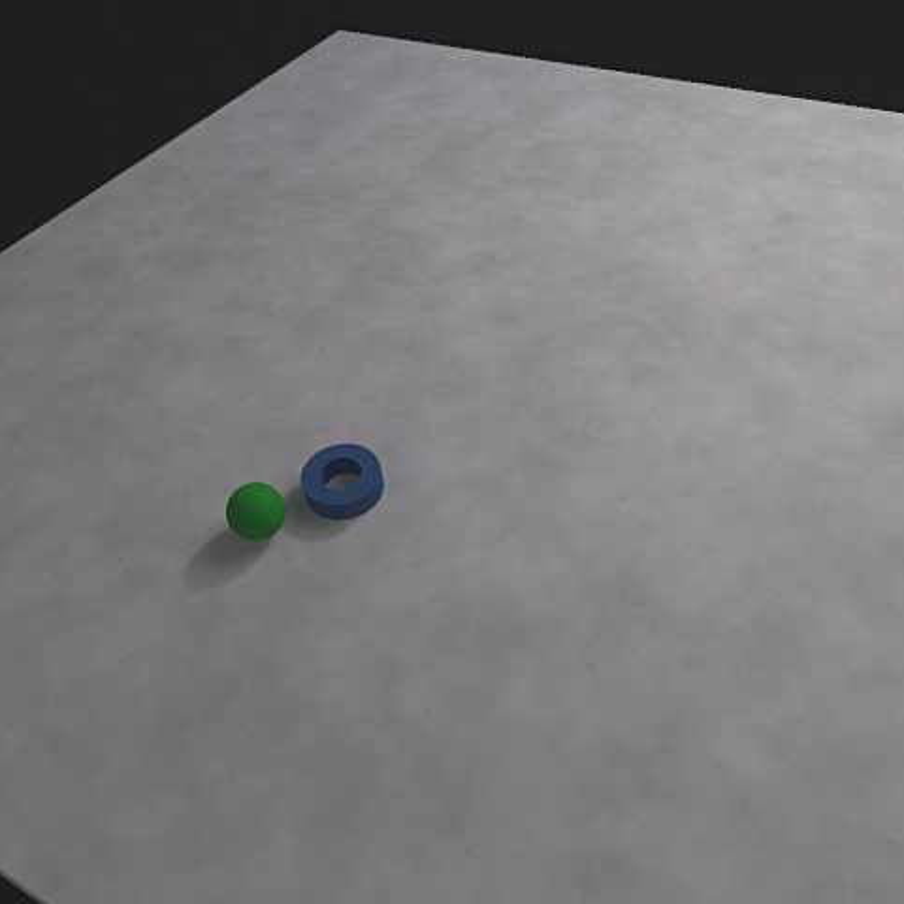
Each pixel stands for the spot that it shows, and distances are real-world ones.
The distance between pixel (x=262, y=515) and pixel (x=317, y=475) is 5.9cm.
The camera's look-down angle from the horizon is 48°.
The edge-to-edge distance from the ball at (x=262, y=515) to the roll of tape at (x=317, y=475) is 1.6cm.
